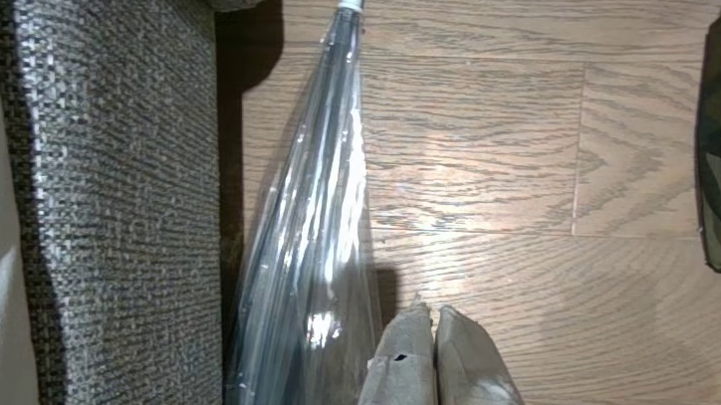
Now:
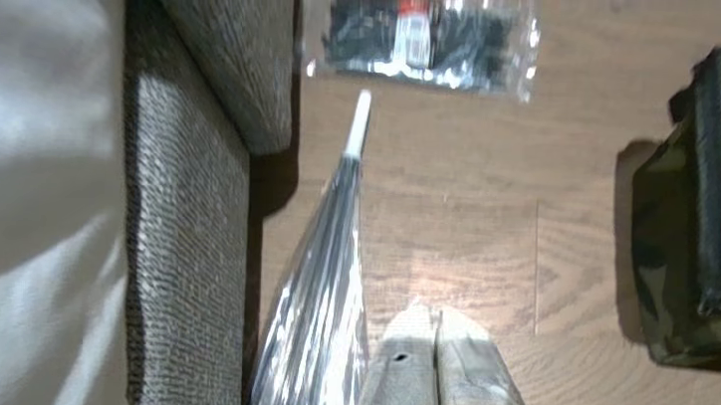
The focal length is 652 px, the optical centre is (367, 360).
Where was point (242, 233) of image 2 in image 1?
[209, 124]
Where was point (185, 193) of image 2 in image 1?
[107, 100]
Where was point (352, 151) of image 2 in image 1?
[350, 2]
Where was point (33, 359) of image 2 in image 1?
out of view
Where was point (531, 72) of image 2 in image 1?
out of view
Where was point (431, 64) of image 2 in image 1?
out of view
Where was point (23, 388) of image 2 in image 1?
out of view
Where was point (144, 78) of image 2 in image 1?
out of view
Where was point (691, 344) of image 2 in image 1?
out of view
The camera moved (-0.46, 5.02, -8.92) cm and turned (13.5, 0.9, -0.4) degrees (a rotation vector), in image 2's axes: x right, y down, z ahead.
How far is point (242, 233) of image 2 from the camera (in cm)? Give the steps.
Match in image 1: (209, 124)
Lens distortion: small
Without the rotation = (209, 124) rotated by (-13.5, -0.9, 0.4) degrees = (208, 285)
Disparity in y = 285 - 233 = 52 px
Pixels from centre = 285 - 360 = -75 px
Depth = (focal length * move down - pixels from centre * move ahead) / disparity = (652 * 5.02 - (-75) * (-8.92)) / 52 = (3273.04 - 669) / 52 = 2604.04 / 52 = 50.1 cm
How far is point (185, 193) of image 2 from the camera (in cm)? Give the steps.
Match in image 1: (107, 100)
Lens distortion: small
Without the rotation = (107, 100) rotated by (-13.5, -0.9, 0.4) degrees = (113, 263)
Disparity in x = 113 - 185 = -72 px
Pixels from centre = 113 - 367 = -254 px
Depth = (focal length * move right - pixels from centre * move ahead) / disparity = (652 * (-0.46) - (-254) * (-8.92)) / (-72) = (-299.92 - 2265.68) / (-72) = -2565.6 / (-72) = 35.6 cm
